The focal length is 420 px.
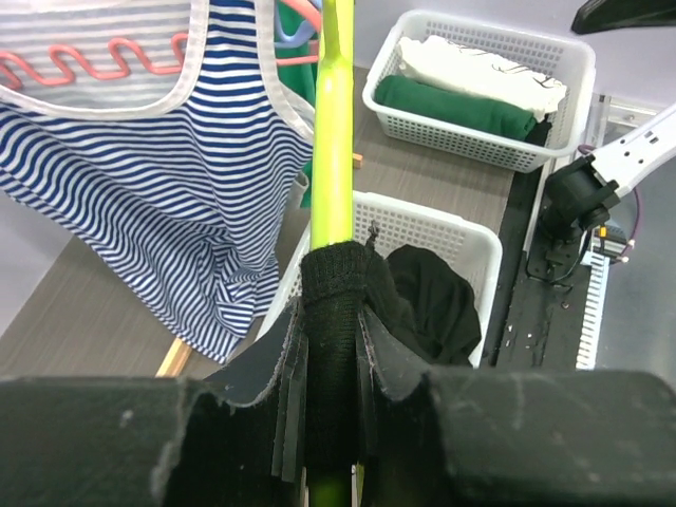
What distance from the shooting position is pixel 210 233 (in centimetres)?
51.9

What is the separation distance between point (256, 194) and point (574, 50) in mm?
649

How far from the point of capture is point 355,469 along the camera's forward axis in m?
0.104

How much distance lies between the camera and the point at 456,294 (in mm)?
524

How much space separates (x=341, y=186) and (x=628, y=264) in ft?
2.270

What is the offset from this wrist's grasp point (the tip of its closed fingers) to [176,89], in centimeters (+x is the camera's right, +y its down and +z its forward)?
(-11.9, -14.4, 16.2)

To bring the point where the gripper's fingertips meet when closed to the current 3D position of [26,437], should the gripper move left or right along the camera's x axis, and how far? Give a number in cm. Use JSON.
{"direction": "left", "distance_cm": 2.0}

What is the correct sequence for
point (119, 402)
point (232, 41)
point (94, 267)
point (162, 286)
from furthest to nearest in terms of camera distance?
point (94, 267) > point (162, 286) > point (232, 41) > point (119, 402)

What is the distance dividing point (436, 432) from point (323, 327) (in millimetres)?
72

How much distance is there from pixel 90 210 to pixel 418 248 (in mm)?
409

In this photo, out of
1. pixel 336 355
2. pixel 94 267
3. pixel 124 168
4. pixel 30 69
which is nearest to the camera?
pixel 336 355

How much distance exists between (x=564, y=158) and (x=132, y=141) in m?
0.657

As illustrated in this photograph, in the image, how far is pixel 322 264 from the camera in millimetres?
109

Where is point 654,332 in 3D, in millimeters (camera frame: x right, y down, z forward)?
(458, 111, 595)

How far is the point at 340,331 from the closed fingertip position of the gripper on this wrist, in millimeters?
43

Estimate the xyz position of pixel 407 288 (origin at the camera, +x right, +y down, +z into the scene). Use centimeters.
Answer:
(8.5, 4.1, 51.9)

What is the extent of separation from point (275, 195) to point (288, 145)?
72 mm

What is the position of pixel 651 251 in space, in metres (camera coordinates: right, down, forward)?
(0.492, -0.006, 0.646)

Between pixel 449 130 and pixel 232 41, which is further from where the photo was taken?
pixel 449 130

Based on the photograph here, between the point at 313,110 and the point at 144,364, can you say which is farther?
the point at 144,364

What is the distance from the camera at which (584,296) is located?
2.038ft

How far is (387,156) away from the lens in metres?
0.762

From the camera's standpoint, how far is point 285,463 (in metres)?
0.065

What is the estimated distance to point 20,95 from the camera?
32.7 centimetres

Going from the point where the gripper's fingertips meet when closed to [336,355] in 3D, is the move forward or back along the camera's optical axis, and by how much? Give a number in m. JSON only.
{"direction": "back", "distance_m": 0.044}

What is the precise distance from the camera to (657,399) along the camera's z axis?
33mm

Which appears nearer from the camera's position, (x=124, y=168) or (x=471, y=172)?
(x=124, y=168)
